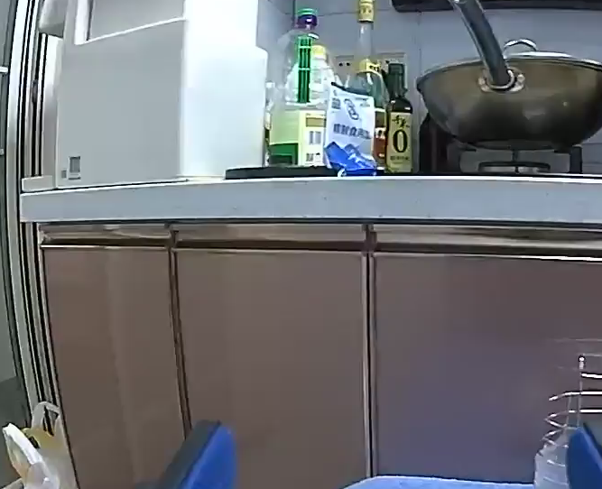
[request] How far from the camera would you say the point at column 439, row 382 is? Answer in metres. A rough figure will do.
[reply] Approx. 0.59 m.
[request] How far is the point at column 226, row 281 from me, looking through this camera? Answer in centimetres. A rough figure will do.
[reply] Approx. 68 cm.
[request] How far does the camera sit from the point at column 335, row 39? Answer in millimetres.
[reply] Approx. 1195 mm.
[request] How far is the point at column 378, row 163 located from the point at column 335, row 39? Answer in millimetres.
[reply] Approx. 418 mm.
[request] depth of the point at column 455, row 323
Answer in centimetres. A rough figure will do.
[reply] Approx. 57 cm.
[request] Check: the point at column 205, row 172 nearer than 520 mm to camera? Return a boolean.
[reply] False
